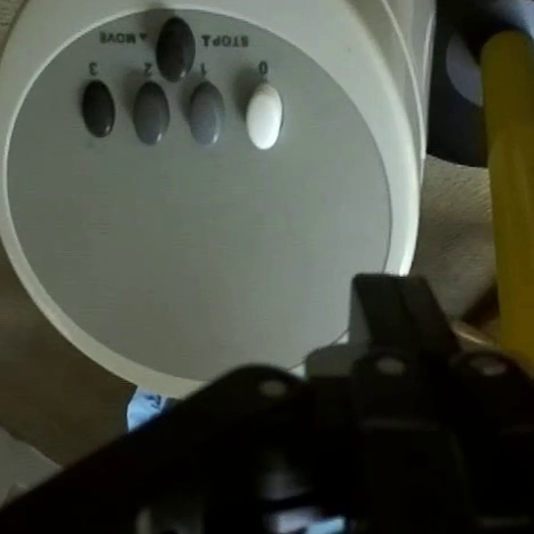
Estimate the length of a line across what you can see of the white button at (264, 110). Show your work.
Real size ≈ 1.9 cm
Edge pixels: (264, 82), (264, 149)
Size in the image = 149 - 82 = 67 px
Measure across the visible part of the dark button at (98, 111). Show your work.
Real size ≈ 1.7 cm
Edge pixels: (98, 80), (98, 136)
Size in the image = 136 - 80 = 56 px
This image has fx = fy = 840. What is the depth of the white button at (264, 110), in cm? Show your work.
Depth = focal length * real size / size in the image = 840 * 1.9 / 67 = 23.8 cm
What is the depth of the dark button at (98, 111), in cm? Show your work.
Depth = focal length * real size / size in the image = 840 * 1.7 / 56 = 25.5 cm
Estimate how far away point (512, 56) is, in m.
0.855
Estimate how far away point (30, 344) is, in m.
1.461
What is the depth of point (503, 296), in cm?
61.7
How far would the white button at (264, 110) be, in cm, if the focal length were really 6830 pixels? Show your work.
Depth = focal length * real size / size in the image = 6830 * 1.9 / 67 = 193.7 cm
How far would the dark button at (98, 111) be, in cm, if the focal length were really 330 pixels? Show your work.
Depth = focal length * real size / size in the image = 330 * 1.7 / 56 = 10.0 cm
